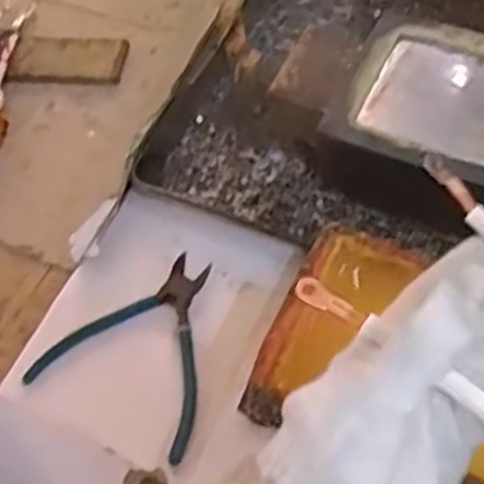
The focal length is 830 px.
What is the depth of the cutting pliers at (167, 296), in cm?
58.9
